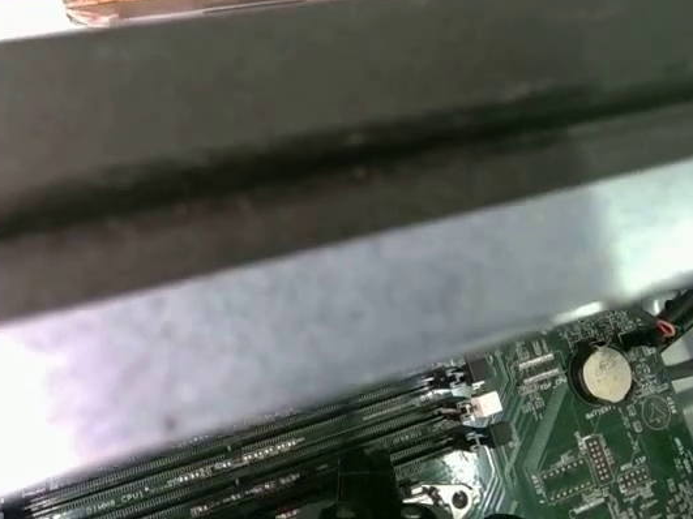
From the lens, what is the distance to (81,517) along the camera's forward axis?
14.3cm

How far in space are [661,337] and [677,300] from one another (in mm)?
38

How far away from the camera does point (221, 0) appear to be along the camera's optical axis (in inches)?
8.36

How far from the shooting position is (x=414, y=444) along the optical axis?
168 millimetres

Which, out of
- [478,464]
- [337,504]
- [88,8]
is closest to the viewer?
[337,504]

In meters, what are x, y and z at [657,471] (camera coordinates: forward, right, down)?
(0.187, 0.113, 0.077)

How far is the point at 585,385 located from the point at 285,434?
0.349ft

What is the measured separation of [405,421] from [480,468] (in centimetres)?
3.2

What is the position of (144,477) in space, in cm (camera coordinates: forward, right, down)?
(15.0, -6.0, 6.5)

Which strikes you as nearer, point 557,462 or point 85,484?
point 85,484

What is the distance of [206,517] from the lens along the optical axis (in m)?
0.15

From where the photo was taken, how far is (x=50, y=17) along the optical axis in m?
0.20

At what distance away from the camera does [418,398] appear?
0.17 metres

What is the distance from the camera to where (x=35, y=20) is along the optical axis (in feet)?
0.65

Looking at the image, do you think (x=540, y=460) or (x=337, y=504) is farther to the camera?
(x=540, y=460)

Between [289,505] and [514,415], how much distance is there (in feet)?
0.27

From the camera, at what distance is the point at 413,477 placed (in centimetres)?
16.7

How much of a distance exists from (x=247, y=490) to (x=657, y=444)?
149mm

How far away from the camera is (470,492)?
0.17 meters

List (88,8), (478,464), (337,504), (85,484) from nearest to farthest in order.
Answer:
(337,504) < (85,484) < (478,464) < (88,8)

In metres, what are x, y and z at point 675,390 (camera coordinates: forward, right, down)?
(0.216, 0.138, 0.055)

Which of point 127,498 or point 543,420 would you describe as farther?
point 543,420

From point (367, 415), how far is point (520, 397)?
56mm
